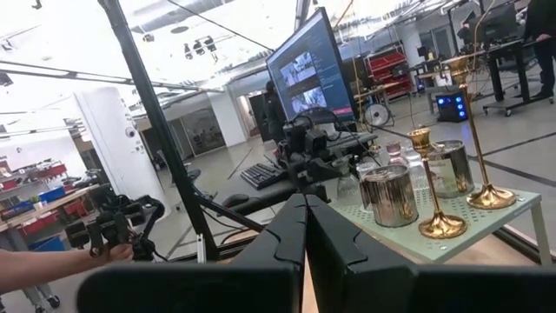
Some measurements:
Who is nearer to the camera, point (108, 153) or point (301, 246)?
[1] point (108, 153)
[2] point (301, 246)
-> [2]
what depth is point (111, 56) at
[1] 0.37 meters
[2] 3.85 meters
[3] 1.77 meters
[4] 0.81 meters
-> [2]
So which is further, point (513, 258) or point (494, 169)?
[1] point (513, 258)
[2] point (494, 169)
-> [2]
